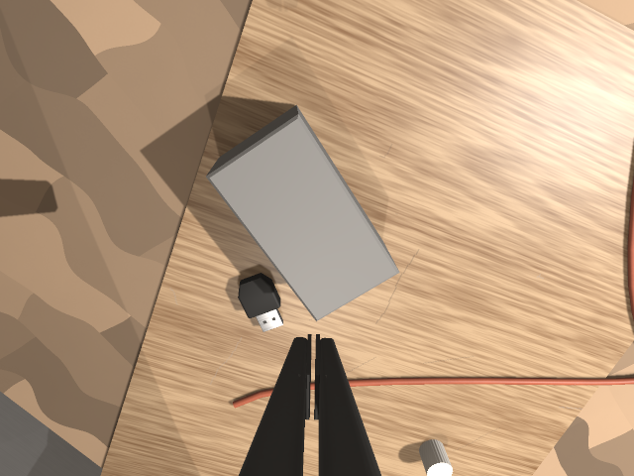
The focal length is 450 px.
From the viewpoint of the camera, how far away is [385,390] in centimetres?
27.5

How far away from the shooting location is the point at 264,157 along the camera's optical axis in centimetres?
17.8

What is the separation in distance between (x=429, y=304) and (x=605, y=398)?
0.144 metres

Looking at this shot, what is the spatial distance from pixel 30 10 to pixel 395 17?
157mm

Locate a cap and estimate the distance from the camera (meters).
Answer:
[435,458], 0.278 meters

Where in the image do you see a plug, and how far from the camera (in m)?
[261, 300], 0.236 m

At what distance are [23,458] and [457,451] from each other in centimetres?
54.1

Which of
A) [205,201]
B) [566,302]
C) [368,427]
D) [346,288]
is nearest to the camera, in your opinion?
[346,288]

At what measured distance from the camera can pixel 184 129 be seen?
213 mm

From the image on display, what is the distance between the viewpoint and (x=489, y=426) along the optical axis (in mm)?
291

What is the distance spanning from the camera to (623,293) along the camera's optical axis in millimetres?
260

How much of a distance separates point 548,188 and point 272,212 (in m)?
0.147

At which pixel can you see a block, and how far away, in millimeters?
[302,214], 187 millimeters

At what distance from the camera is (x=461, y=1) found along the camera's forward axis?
19.9 cm

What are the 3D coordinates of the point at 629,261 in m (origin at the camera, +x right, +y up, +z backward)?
(0.173, -0.013, -0.249)

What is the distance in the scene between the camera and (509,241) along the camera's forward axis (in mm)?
243

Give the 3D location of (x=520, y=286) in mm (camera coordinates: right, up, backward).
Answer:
(115, -27, -254)

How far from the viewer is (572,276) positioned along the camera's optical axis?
25.4cm

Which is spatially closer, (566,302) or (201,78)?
(201,78)

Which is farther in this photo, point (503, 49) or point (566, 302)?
point (566, 302)
